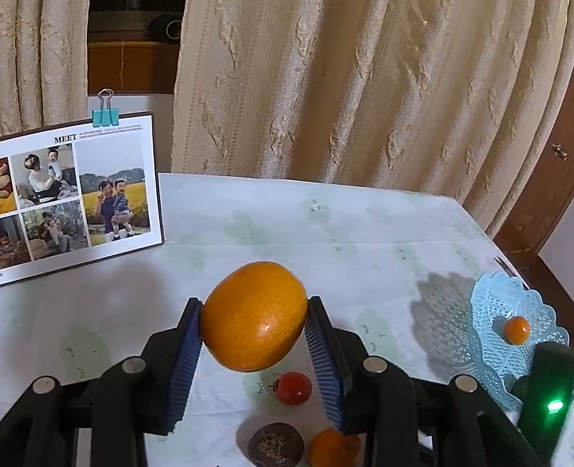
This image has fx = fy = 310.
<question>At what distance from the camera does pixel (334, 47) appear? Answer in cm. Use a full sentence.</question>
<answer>In this image, the depth of pixel (334, 47) is roughly 55 centimetres.</answer>
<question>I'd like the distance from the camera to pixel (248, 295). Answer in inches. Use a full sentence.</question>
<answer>Measured from the camera, pixel (248, 295) is 4 inches away.</answer>
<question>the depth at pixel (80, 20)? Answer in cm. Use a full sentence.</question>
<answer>Pixel (80, 20) sits 35 centimetres from the camera.</answer>
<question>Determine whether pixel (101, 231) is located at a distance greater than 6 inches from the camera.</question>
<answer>yes</answer>
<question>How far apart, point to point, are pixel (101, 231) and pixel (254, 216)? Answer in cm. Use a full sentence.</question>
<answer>A straight line from pixel (101, 231) to pixel (254, 216) would be 19 centimetres long.</answer>
